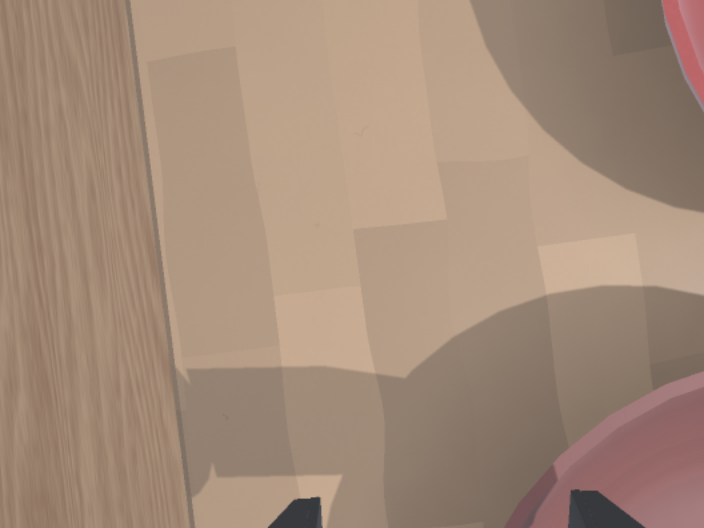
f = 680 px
Seen from the camera, the spot at pixel (331, 158) lies at a depth of 17.6 centimeters.
Seen from the camera, the spot at pixel (516, 198) lies at a depth of 17.3 centimeters.
Seen from the camera, the spot at pixel (607, 320) lies at a depth of 17.1 centimeters.
Seen from the camera, the spot at pixel (635, 187) lies at a depth of 17.1 centimeters.
Seen from the camera, the spot at pixel (679, 114) lies at a depth of 17.0 centimeters.
Seen from the camera, the spot at pixel (102, 136) lies at a depth of 80.9 centimeters.
